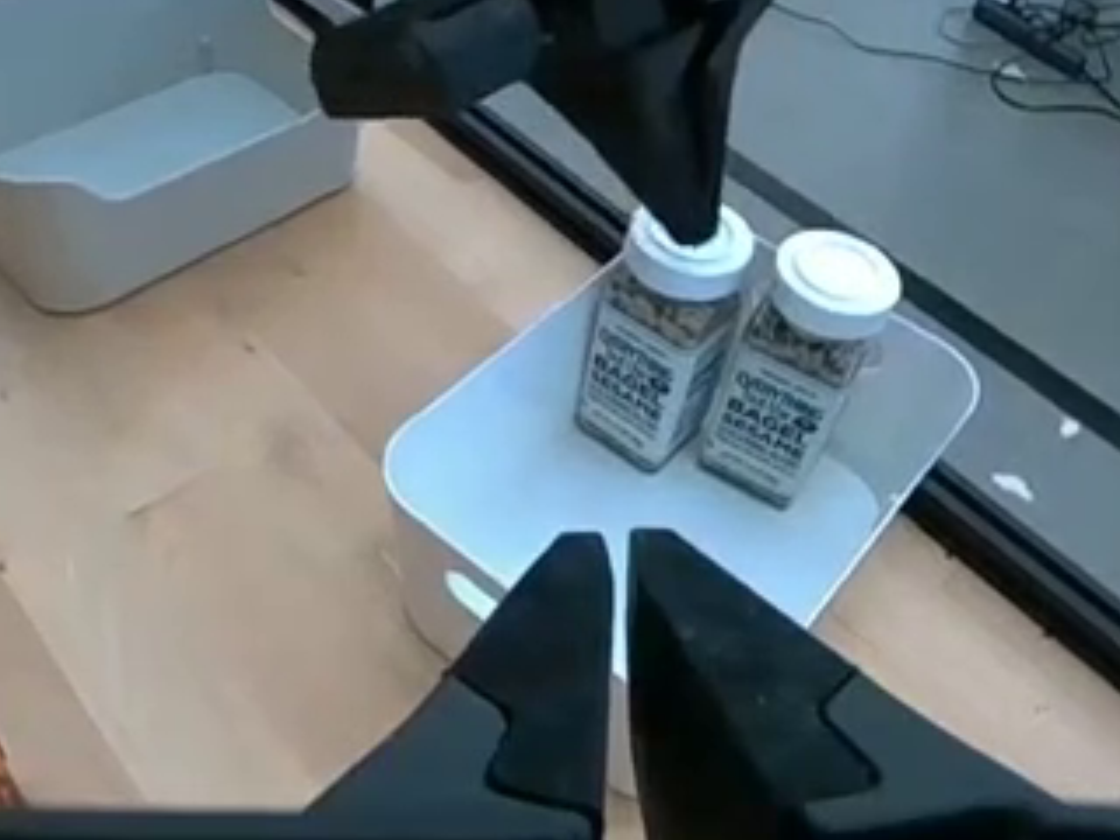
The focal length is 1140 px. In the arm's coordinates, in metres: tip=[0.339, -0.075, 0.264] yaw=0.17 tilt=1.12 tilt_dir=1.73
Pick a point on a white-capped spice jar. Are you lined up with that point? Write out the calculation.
White-capped spice jar: pixel (803, 351)
Spot straight below the gripper: below the image
Offset right in the image ≈ 0.100 m
Offset up in the image ≈ 0.224 m
Image right, in the arm's axes = (cos(yaw), sin(yaw)) = (cos(0.17), sin(0.17)) = (0.986, 0.169)
Image up, in the arm's axes = (-sin(yaw), cos(yaw)) = (-0.169, 0.986)
Move = offset right * image right + offset up * image up = 0.100 * (0.986, 0.169) + 0.224 * (-0.169, 0.986) = (0.061, 0.238) m
Goal = tip + move = (0.339, -0.075) + (0.061, 0.238) = (0.400, 0.163) m
Length of the move = sqrt(0.061^2 + 0.238^2) = 0.246 m
Lined up (within 0.02 m)? 0.246 >= 0.02, so no
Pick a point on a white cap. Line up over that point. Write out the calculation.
White cap: pixel (834, 271)
Spot straight below the gripper: below the image
Offset right in the image ≈ 0.108 m
Offset up in the image ≈ 0.239 m
Image right, in the arm's axes = (cos(yaw), sin(yaw)) = (cos(0.17), sin(0.17)) = (0.986, 0.169)
Image up, in the arm's axes = (-sin(yaw), cos(yaw)) = (-0.169, 0.986)
Move = offset right * image right + offset up * image up = 0.108 * (0.986, 0.169) + 0.239 * (-0.169, 0.986) = (0.066, 0.254) m
Goal = tip + move = (0.339, -0.075) + (0.066, 0.254) = (0.405, 0.179) m
Length of the move = sqrt(0.066^2 + 0.254^2) = 0.262 m
Lined up to begin with (within 0.02 m)? 0.262 >= 0.02, so no
